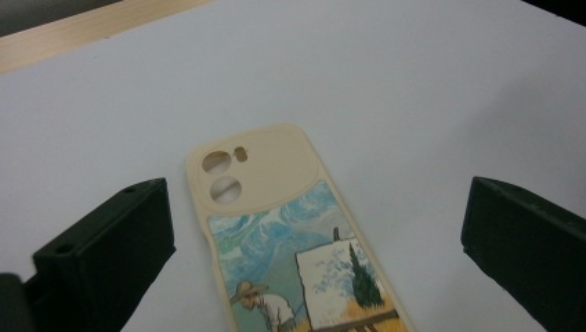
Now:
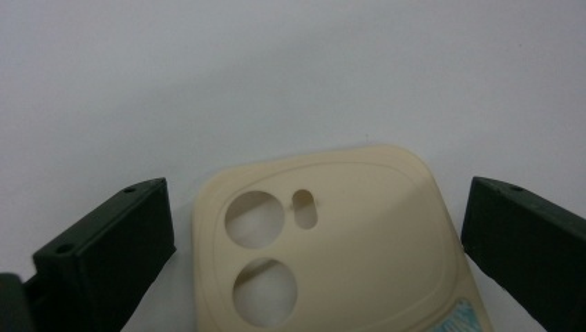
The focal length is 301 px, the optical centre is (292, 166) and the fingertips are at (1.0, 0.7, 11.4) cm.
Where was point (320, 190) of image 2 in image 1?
[248, 145]
